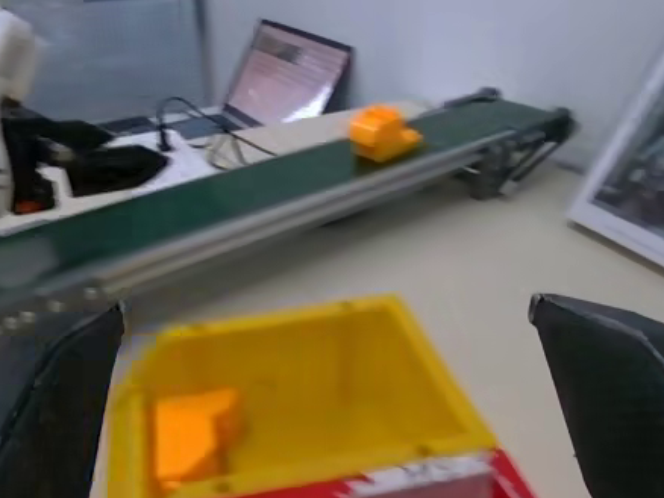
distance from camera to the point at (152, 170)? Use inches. 18.8 in
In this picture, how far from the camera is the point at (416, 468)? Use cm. 24.0 cm
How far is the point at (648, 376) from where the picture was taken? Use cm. 7.7 cm
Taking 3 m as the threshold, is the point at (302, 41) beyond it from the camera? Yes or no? no
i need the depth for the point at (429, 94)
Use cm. 96.6 cm
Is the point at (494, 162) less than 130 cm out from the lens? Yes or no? yes
